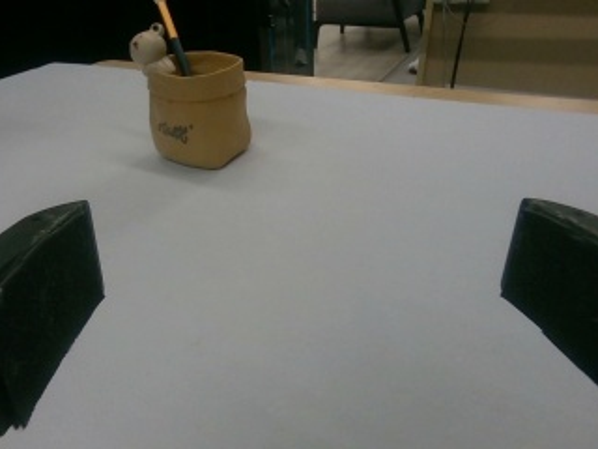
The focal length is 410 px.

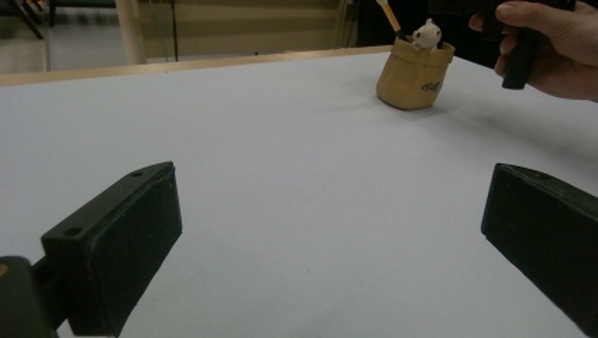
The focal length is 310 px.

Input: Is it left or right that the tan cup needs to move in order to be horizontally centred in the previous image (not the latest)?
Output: Right
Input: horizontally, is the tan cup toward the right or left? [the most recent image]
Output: Right
